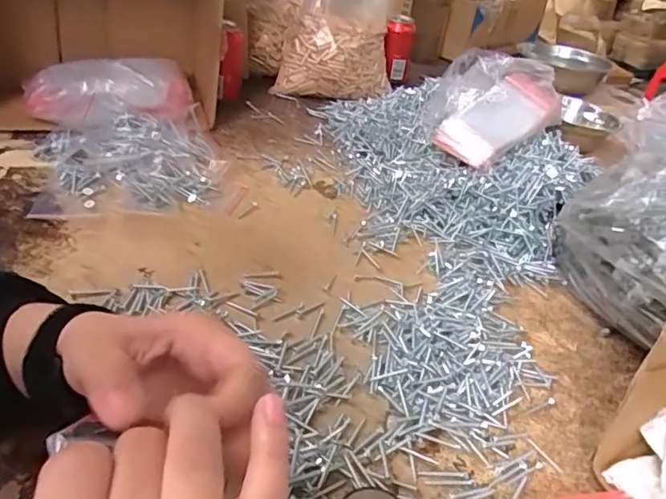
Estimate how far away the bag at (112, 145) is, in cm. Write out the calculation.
Opposite edges: (35, 150), (217, 150)
Physical size ≈ 21.8 cm
Apparent size = 217 - 35 = 182 px
Focal length ≈ 550 px
Distance = focal length × physical size / apparent size = 550 × 21.8 / 182 = 65.9 cm
